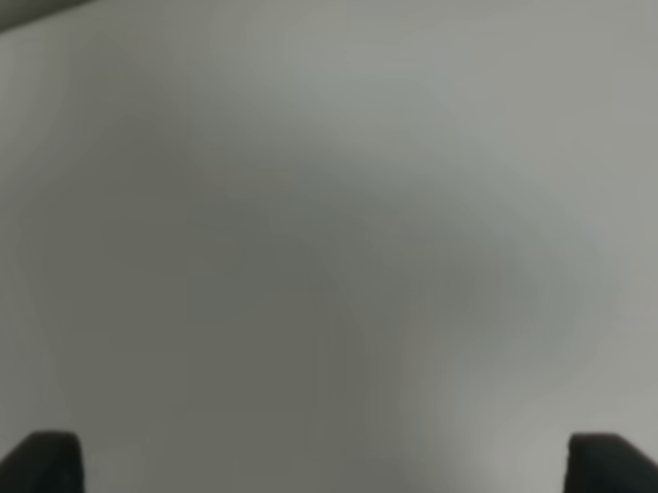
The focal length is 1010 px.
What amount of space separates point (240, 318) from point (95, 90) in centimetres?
6.8

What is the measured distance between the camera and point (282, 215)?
0.785 feet

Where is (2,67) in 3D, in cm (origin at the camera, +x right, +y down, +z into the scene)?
(-8.0, -4.4, 24.7)

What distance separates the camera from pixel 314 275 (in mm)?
236

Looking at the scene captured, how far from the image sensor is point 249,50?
0.824ft

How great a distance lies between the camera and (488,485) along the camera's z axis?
0.741ft

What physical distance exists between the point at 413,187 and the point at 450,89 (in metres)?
0.028

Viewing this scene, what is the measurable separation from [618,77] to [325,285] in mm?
91

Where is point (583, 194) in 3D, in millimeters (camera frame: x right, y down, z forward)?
(61, -13, 245)

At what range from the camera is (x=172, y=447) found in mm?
223

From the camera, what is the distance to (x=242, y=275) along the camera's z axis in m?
0.235

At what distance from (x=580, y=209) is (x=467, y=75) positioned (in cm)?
4.3

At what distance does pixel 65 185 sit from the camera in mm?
238

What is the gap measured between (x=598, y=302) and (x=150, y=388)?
0.345ft

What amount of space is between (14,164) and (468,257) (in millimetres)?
110

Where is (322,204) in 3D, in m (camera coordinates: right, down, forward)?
(-0.002, -0.010, 0.241)

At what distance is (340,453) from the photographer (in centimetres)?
22.6

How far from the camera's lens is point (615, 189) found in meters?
0.246
